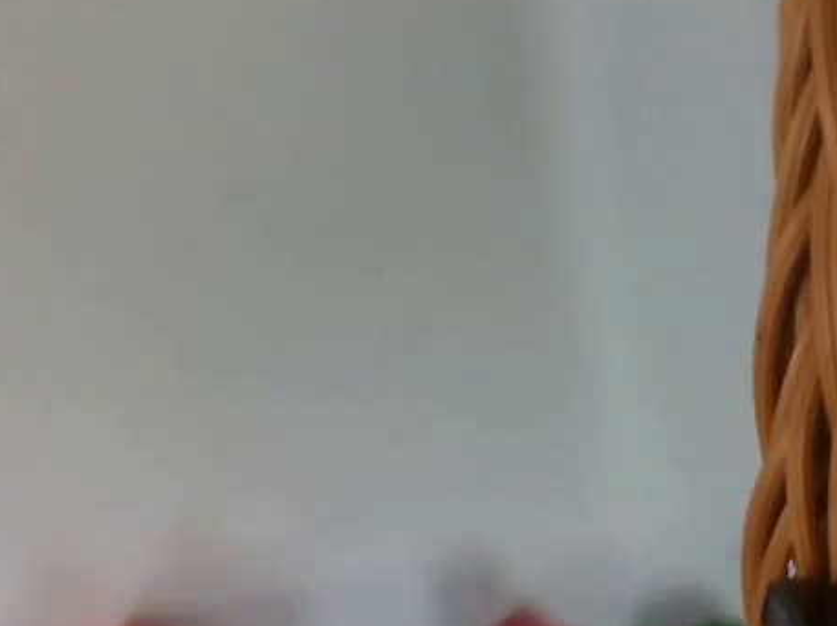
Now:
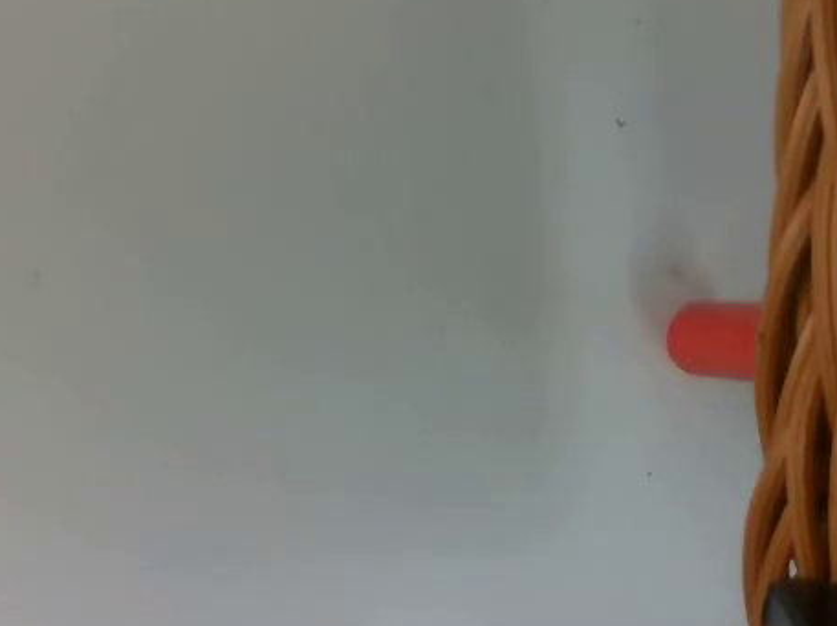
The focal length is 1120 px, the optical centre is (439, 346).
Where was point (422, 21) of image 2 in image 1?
[135, 367]
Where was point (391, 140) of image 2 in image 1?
[112, 512]
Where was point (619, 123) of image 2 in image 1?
[390, 432]
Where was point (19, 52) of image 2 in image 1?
out of view
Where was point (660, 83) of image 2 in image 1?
[433, 377]
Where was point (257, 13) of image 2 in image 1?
out of view
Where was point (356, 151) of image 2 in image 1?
[70, 534]
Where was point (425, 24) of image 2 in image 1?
[140, 370]
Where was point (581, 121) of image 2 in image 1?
[344, 440]
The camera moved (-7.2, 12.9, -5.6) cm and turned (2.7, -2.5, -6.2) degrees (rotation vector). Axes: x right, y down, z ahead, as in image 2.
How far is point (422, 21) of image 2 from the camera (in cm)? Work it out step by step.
In image 1: (135, 367)
Lens distortion: small
Corrected for the turn = (135, 367) rotated by (-2.7, 2.5, 6.2) degrees = (183, 389)
Disparity in y = 389 - 21 = 368 px
Pixels from centre = 389 - 346 = 43 px
Depth = (focal length × move down - pixels from centre × move ahead) / disparity = (1120 × 12.9 - 43 × (-5.6)) / 368 = (14448 - (-240.8)) / 368 = 14688.8 / 368 = 39.9 cm
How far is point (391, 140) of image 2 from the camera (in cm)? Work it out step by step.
In image 1: (112, 512)
Lens distortion: small
Corrected for the turn = (112, 512) rotated by (-2.7, 2.5, 6.2) degrees = (143, 530)
Disparity in y = 530 - 140 = 390 px
Pixels from centre = 530 - 346 = 184 px
Depth = (focal length × move down - pixels from centre × move ahead) / disparity = (1120 × 12.9 - 184 × (-5.6)) / 390 = (14448 - (-1030.4)) / 390 = 15478.4 / 390 = 39.7 cm
